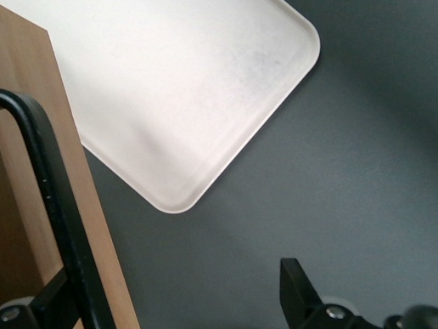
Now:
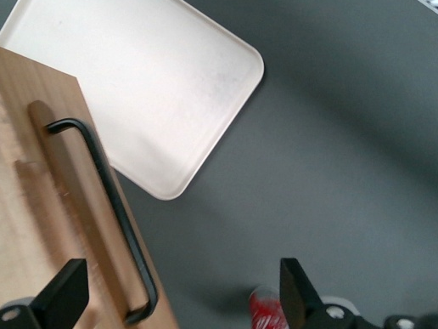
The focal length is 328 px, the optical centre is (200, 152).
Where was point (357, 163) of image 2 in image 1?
[430, 190]
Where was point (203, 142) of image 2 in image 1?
[226, 142]
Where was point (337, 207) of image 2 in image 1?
[395, 245]
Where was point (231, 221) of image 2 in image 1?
[252, 249]
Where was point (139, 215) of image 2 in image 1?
[133, 229]
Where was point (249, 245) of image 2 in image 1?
[272, 281]
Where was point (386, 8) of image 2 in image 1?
out of view
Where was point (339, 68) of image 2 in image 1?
[422, 60]
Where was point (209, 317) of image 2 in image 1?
out of view
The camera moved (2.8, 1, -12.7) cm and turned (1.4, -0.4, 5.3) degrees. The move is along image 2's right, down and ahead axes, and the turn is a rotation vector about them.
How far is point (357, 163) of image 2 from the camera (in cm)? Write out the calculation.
In image 1: (430, 190)
Lens distortion: small
Without the rotation = (430, 190) rotated by (-1.4, 0.4, -5.3) degrees = (437, 177)
Disparity in x = 437 - 357 = 80 px
Pixels from centre = 437 - 200 = 237 px
Depth = (focal length * move right - pixels from centre * move ahead) / disparity = (328 * 2.8 - 237 * (-12.7)) / 80 = (918.4 - (-3009.9)) / 80 = 3928.3 / 80 = 49.1 cm
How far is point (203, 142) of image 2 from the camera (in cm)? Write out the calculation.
In image 1: (226, 142)
Lens distortion: small
Without the rotation = (226, 142) rotated by (-1.4, 0.4, -5.3) degrees = (228, 148)
Disparity in x = 228 - 203 = 25 px
Pixels from centre = 228 - 200 = 28 px
Depth = (focal length * move right - pixels from centre * move ahead) / disparity = (328 * 2.8 - 28 * (-12.7)) / 25 = (918.4 - (-355.6)) / 25 = 1274 / 25 = 51.0 cm
